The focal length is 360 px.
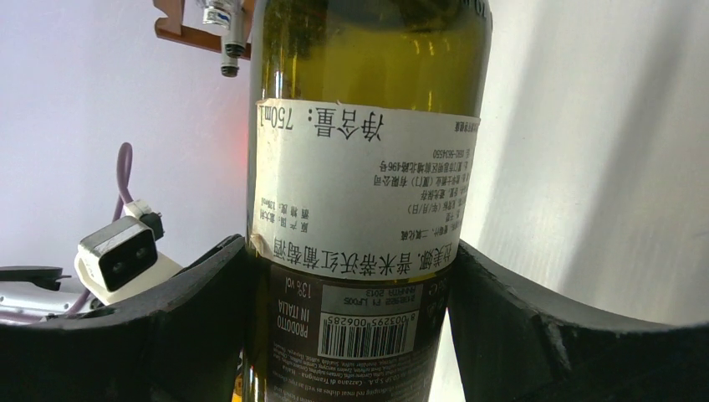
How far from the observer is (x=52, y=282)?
495 millimetres

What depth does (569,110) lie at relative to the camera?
0.188 m

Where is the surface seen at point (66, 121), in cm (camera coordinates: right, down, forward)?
(-57.9, -16.4, 72.4)

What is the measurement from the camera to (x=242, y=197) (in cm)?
89.2

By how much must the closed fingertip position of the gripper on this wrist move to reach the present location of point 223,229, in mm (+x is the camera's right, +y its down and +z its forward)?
(-317, 51, 742)

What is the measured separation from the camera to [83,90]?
723mm

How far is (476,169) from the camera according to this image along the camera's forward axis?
0.811ft

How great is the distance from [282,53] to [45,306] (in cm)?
48.4

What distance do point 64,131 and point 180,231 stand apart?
0.304 meters

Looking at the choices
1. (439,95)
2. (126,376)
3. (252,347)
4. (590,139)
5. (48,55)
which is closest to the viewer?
(126,376)

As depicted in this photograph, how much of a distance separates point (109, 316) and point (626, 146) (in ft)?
0.649

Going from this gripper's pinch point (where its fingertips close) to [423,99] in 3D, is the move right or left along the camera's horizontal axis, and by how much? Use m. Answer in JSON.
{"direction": "right", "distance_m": 0.019}

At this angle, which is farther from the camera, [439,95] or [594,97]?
[594,97]

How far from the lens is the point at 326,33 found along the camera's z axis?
86 millimetres

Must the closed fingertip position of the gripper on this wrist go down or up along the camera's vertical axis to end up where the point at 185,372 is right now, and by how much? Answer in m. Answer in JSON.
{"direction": "down", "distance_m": 0.022}

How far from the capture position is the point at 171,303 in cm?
8.0

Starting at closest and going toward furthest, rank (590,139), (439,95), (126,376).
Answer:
(126,376)
(439,95)
(590,139)

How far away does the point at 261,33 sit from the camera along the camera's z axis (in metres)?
0.096

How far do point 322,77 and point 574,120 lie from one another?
156mm

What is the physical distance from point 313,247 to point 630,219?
0.145 metres

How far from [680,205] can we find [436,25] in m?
0.128

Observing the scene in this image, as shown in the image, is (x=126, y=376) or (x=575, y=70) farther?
(x=575, y=70)

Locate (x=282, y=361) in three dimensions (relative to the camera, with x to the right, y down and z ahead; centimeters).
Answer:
(-2.1, 4.6, 10.5)

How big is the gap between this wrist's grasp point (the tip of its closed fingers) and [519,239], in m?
0.115

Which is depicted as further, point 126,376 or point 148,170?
point 148,170

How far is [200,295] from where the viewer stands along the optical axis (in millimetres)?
89

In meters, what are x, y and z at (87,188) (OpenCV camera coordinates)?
(-0.565, -0.030, 0.762)
